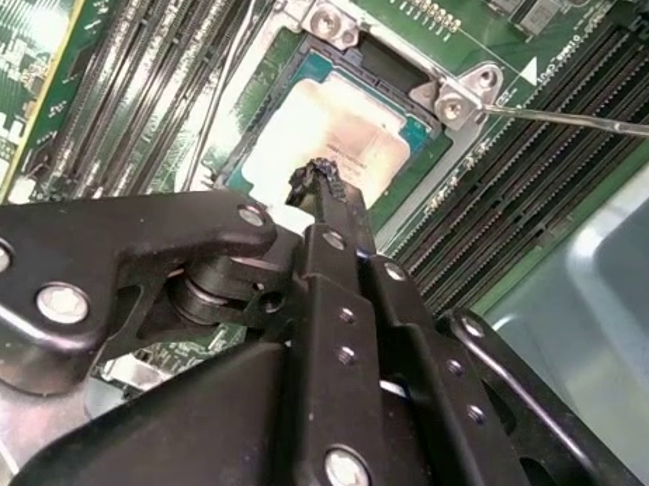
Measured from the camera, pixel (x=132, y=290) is 97 mm away.
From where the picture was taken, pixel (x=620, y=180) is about 193 mm away.
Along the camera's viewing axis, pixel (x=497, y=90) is 175 mm out.
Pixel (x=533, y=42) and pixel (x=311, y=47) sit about 66 mm from each other.
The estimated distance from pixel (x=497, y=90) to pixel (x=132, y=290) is 130 mm.
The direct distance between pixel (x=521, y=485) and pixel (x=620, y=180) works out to 146 mm.
